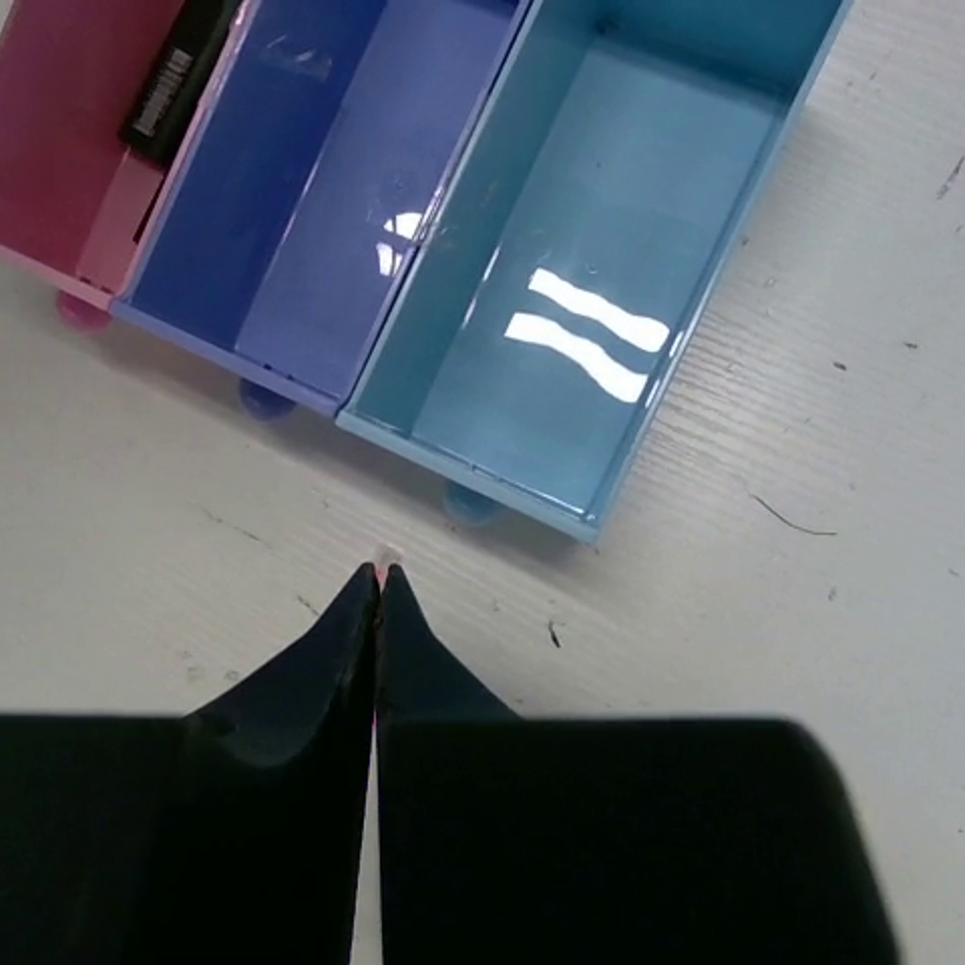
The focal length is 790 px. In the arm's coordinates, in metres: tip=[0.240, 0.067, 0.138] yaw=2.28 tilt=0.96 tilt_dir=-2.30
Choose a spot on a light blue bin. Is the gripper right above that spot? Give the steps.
Light blue bin: at (638, 119)
Going straight down, the gripper lands at: (464, 563)
Gap right in the image ≈ 0.061 m
Gap up in the image ≈ 0.151 m
Image right, in the arm's axes = (cos(yaw), sin(yaw)) = (cos(2.28), sin(2.28)) = (-0.651, 0.759)
Image up, in the arm's axes = (-sin(yaw), cos(yaw)) = (-0.759, -0.651)
Move = gap right × image right + gap up × image up = 0.061 × (-0.651, 0.759) + 0.151 × (-0.759, -0.651) = (-0.154, -0.052) m
Target = tip + move = (0.240, 0.067) + (-0.154, -0.052) = (0.086, 0.015) m
Distance to move = √((-0.154)² + (-0.052)²) = 0.163 m
Lined up (within 0.02 m)? 0.163 ≥ 0.02, so no
